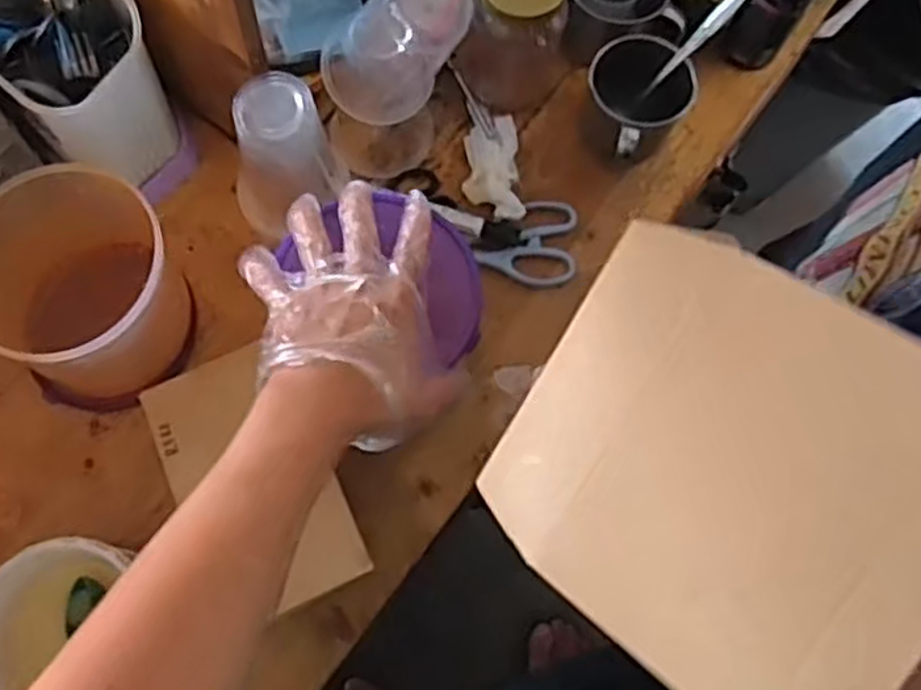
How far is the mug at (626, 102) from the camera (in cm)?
73.4
